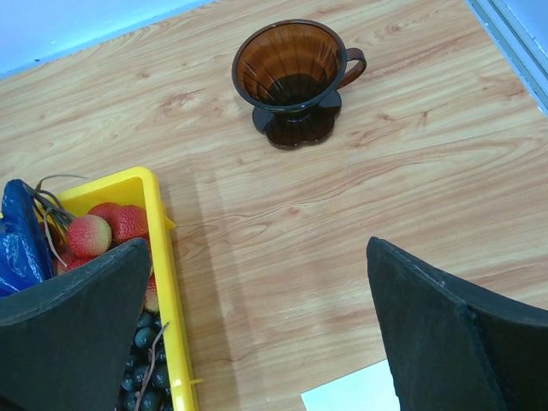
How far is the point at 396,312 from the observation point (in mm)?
118

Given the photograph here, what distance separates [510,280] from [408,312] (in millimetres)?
265

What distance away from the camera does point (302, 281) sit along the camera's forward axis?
0.34m

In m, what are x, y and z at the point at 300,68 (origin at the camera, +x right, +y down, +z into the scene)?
(0.028, -0.142, 0.382)

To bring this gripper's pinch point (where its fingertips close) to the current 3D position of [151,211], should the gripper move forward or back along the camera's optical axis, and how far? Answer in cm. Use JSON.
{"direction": "forward", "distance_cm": 17.6}

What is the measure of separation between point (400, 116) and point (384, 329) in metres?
0.31

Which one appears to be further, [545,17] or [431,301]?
[545,17]

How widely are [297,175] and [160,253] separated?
160 millimetres

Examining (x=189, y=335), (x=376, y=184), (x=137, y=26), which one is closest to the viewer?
(x=189, y=335)

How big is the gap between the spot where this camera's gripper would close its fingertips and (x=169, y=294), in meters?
0.17

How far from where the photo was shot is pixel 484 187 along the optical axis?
34.9 cm

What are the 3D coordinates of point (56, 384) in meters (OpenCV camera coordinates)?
(-0.049, 0.040, 0.080)

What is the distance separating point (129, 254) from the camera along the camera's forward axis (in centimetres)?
12.5

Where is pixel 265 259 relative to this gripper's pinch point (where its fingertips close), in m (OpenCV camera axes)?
(0.003, 0.035, 0.208)

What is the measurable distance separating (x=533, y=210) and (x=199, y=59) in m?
0.40

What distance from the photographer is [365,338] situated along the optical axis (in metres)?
0.32

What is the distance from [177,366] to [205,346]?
63 mm

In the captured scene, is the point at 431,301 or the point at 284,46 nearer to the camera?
the point at 431,301

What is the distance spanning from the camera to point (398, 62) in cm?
41.7

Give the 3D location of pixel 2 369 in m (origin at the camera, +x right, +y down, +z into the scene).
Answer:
(-0.048, 0.029, 0.063)

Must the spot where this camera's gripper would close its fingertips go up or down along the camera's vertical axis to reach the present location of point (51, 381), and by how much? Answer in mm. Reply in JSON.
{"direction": "down", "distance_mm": 22}

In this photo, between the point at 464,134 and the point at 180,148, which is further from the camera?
the point at 180,148

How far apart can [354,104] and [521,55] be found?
7.44 inches

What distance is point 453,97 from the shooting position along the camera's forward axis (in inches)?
15.33

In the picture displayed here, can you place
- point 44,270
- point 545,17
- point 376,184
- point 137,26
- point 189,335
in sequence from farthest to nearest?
point 137,26
point 545,17
point 376,184
point 189,335
point 44,270

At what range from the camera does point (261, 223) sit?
372mm

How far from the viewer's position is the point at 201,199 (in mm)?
392
